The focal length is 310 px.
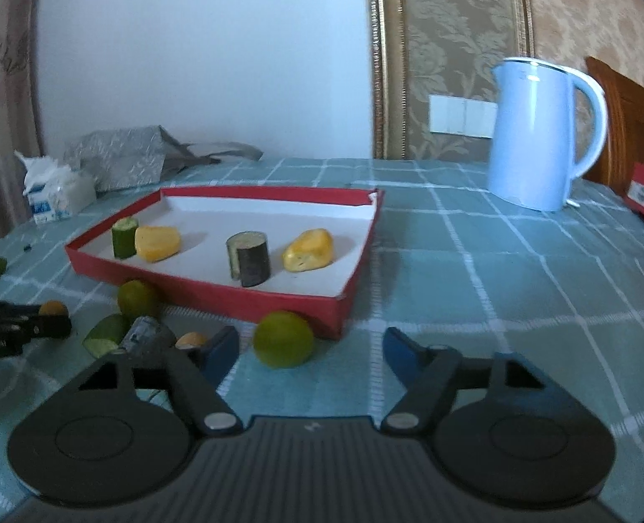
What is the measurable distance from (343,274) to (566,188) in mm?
407

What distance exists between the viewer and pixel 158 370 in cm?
7.5

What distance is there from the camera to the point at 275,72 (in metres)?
0.690

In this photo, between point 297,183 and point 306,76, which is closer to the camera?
point 297,183

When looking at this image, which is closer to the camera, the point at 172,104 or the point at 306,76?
the point at 306,76

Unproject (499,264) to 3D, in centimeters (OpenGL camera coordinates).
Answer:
(17.4, -0.3, -27.1)

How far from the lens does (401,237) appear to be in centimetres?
32.5

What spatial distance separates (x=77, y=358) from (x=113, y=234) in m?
0.161

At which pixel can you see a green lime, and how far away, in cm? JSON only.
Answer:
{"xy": [283, 340], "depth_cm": 16.7}

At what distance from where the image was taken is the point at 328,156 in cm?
79.4

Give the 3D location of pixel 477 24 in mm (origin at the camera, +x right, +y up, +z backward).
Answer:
(368, 546, -497)

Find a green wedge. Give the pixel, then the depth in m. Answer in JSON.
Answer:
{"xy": [106, 340], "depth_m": 0.164}

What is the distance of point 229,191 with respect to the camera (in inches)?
15.30

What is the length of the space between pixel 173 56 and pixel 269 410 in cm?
92.6

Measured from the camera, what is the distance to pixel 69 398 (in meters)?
0.049

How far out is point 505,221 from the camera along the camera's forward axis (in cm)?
35.7

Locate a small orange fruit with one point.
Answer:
(191,340)

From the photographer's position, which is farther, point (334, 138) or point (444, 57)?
point (334, 138)

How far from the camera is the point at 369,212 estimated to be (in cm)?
34.5

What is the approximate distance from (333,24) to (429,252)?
2.185 ft
